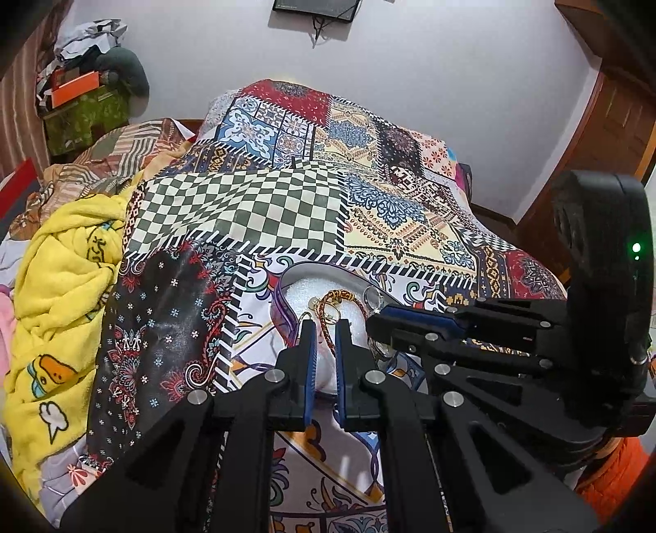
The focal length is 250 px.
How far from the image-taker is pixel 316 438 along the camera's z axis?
0.131 m

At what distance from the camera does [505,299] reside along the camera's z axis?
144 mm

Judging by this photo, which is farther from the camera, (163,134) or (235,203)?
(163,134)

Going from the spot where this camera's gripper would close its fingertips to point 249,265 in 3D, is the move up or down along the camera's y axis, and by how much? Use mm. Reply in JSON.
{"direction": "up", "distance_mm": 33}

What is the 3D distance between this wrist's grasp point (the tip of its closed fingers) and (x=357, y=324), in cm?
5.4

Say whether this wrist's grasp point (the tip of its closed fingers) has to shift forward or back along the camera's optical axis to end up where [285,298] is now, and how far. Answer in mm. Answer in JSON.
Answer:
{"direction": "forward", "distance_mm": 45}

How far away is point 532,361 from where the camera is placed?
0.078 m

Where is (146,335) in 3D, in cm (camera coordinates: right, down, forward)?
(-14.0, 5.5, 15.1)

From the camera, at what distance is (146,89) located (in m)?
0.915

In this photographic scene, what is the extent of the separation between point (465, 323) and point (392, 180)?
1.644ft

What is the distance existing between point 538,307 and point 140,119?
189.9 cm

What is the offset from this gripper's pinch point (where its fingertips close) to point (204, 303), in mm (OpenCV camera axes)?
(-100, -4, 53)

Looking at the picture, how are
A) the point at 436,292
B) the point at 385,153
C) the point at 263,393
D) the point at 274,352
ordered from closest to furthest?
the point at 263,393
the point at 274,352
the point at 436,292
the point at 385,153

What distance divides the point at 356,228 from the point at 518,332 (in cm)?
19.0

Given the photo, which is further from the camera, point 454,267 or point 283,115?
point 283,115

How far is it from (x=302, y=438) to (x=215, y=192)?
0.263 metres

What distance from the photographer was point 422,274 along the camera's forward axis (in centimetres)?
25.0

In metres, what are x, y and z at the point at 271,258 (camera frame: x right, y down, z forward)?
(-0.049, -0.005, 0.213)

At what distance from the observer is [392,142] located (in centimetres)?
63.0

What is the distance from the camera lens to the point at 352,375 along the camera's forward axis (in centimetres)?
8.2

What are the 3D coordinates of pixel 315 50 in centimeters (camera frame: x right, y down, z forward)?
(-7.1, -111.7, 96.0)

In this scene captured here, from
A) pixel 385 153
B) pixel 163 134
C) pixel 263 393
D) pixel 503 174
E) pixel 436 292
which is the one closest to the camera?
pixel 263 393

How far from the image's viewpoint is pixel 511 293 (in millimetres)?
291

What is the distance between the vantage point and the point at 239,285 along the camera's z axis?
19.2 cm

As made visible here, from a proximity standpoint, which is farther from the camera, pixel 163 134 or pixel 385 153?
pixel 163 134

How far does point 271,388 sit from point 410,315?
103 mm

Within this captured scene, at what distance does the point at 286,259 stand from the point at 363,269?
74 mm
